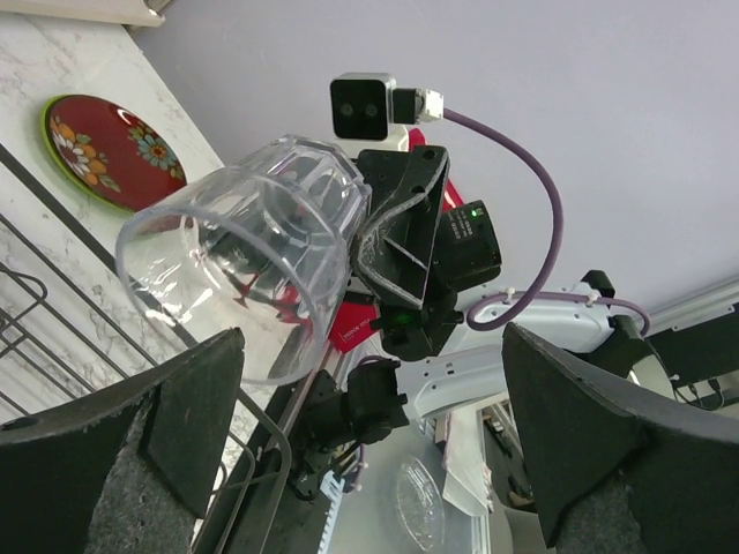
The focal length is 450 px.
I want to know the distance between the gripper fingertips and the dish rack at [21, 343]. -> 350 mm
